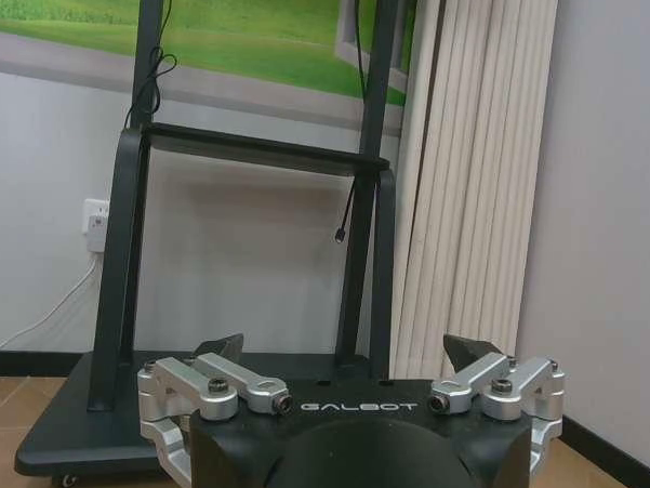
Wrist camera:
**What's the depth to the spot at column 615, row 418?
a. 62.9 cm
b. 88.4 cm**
b

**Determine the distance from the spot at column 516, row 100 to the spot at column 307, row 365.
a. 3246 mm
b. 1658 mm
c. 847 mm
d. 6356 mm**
c

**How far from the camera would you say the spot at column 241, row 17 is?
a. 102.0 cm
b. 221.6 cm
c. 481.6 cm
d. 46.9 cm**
a

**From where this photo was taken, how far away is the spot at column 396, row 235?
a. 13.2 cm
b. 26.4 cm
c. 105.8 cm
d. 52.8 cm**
c

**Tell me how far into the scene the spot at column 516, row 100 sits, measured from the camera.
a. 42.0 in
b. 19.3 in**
a

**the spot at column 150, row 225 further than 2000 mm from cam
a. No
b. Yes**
a

